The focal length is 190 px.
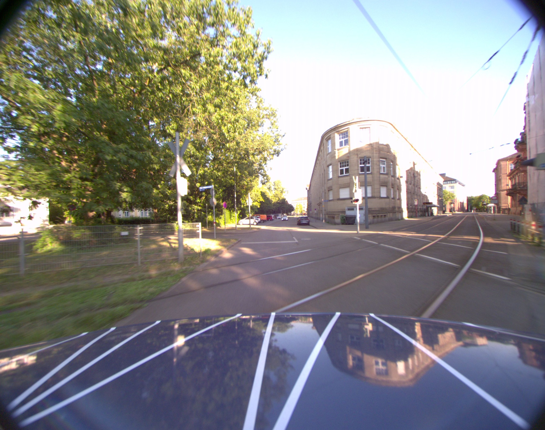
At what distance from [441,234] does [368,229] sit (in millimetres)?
6000

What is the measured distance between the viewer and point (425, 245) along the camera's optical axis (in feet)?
30.6

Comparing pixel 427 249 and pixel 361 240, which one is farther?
pixel 361 240

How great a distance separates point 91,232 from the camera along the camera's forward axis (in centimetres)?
913

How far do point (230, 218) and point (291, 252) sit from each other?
2792 centimetres

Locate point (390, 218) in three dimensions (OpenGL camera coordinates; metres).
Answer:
(18.13, -0.23, -29.59)

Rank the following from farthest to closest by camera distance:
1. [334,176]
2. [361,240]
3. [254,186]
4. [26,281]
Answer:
[334,176]
[254,186]
[361,240]
[26,281]

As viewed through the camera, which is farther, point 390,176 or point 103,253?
point 390,176

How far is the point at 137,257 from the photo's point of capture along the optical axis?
731 centimetres

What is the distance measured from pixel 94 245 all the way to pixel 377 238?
615 inches

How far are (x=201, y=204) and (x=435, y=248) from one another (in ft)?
73.1

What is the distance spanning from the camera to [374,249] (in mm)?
8763

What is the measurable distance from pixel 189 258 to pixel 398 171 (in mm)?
38339

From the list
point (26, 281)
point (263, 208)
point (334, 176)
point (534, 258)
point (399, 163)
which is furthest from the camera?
point (263, 208)

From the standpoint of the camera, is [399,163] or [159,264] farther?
[399,163]

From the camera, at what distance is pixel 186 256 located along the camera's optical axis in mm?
7773

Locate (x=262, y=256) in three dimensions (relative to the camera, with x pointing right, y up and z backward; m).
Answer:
(-0.47, -1.62, -7.94)

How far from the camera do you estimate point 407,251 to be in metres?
7.89

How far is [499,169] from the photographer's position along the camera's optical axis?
191 feet

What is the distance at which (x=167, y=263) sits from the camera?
261 inches

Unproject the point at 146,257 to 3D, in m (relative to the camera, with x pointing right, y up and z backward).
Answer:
(-4.96, -1.59, -7.45)

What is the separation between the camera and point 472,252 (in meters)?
7.59

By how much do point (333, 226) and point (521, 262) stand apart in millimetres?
18856
